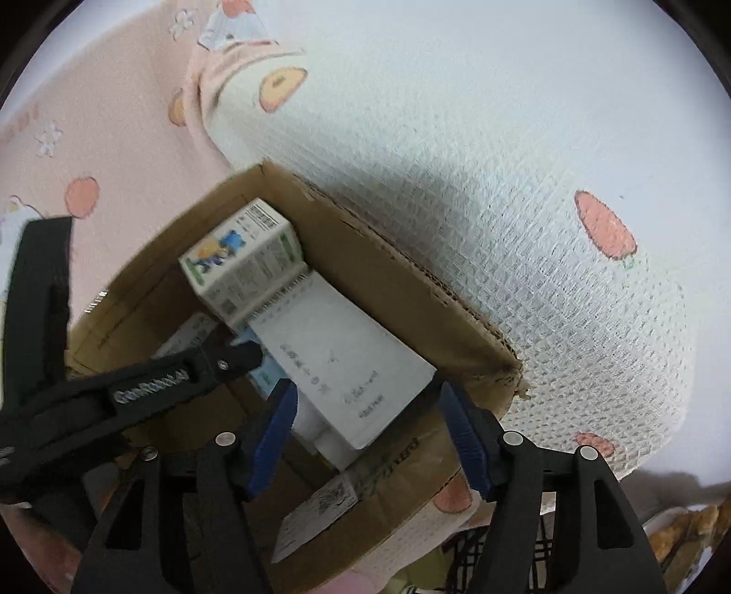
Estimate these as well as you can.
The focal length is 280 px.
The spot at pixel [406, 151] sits 15 cm from the camera.
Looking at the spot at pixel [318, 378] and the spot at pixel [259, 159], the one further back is the spot at pixel [259, 159].
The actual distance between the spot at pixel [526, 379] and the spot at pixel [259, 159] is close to 31 cm.
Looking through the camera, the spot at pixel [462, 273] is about 16 cm away.
